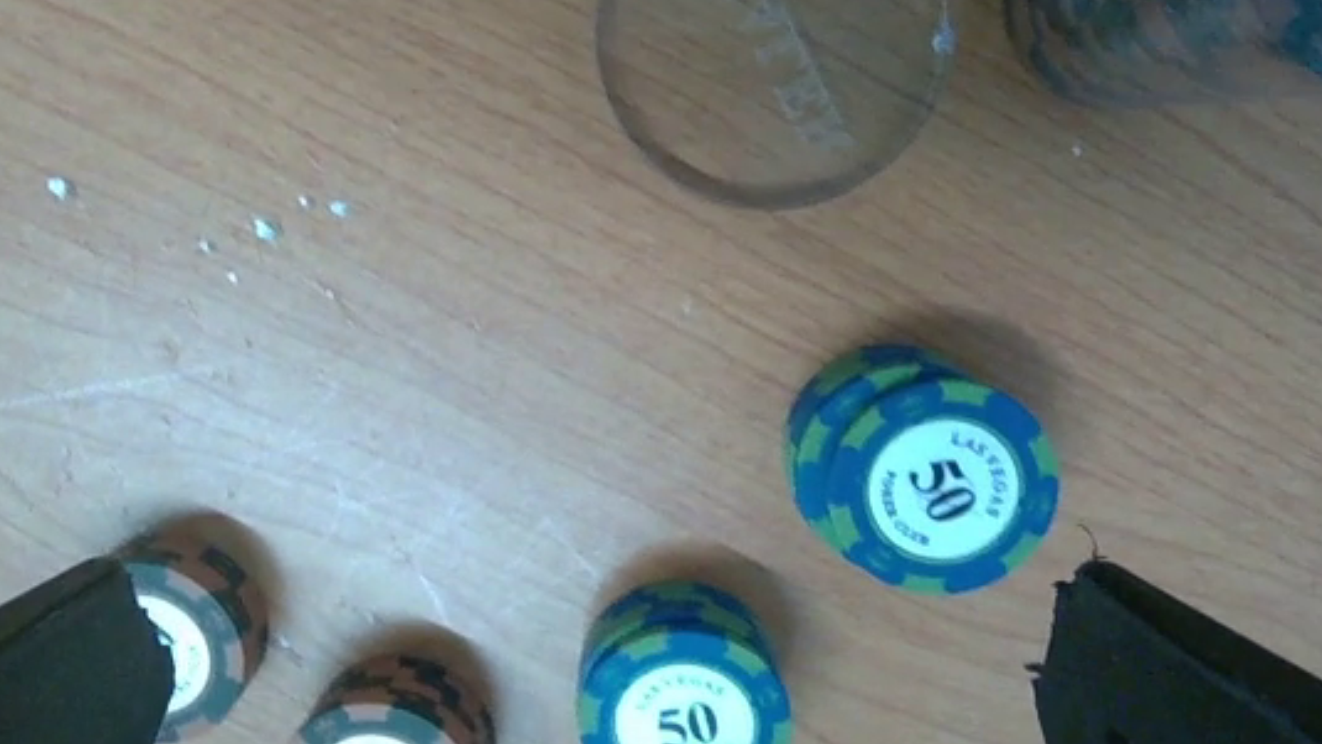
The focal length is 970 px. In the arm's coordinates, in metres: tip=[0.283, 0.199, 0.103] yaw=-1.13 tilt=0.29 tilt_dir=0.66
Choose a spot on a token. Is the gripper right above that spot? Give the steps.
Token: at (201, 601)
Where the gripper would land: (629, 367)
Offset right in the image ~ -0.083 m
Offset up in the image ~ -0.047 m
Image right, in the arm's axes = (cos(yaw), sin(yaw)) = (cos(-1.13), sin(-1.13)) = (0.427, -0.904)
Image up, in the arm's axes = (-sin(yaw), cos(yaw)) = (0.904, 0.427)
Move = offset right * image right + offset up * image up = -0.083 * (0.427, -0.904) + (-0.047) * (0.904, 0.427) = (-0.078, 0.055) m
New position = tip + move = (0.283, 0.199) + (-0.078, 0.055) = (0.205, 0.254) m
Length of the move = sqrt((-0.078)**2 + 0.055**2) = 0.095 m
Lined up (within 0.02 m)? 0.095 >= 0.02, so no
